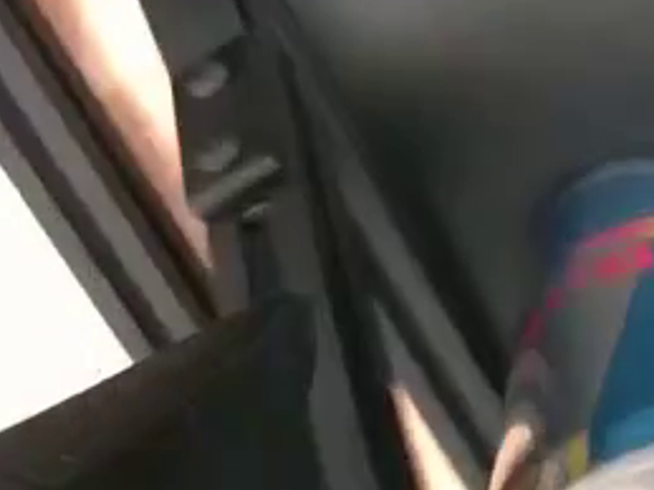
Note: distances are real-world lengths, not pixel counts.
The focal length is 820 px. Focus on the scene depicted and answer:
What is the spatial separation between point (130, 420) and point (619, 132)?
15.3 centimetres

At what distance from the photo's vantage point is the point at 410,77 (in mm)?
202

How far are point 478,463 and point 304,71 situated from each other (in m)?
0.106

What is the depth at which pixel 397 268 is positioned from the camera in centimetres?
19.9

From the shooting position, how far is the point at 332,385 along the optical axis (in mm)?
124

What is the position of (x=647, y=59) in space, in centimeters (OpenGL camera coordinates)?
(7.7, 4.5, -18.6)

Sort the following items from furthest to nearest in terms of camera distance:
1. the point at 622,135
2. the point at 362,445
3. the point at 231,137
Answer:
the point at 622,135 → the point at 231,137 → the point at 362,445

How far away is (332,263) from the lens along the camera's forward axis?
0.141 m

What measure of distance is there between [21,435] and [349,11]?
149 mm

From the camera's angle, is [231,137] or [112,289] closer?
[231,137]

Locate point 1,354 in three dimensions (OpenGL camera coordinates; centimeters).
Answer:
(-8.0, -2.7, -23.1)

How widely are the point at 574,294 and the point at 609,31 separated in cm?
9.6

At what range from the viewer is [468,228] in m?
0.210

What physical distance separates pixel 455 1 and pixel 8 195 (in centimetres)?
11.6

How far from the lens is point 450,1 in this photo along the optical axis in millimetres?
195

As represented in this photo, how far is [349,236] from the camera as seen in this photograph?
0.152 metres

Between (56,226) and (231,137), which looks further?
(56,226)

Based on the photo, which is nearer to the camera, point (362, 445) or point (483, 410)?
point (362, 445)

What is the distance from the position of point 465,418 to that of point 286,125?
9.5 cm

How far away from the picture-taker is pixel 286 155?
149 millimetres

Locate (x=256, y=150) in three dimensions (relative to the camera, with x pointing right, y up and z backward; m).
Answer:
(-0.012, 0.017, -0.151)

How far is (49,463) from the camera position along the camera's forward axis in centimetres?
6.9

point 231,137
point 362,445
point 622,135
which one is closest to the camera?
point 362,445
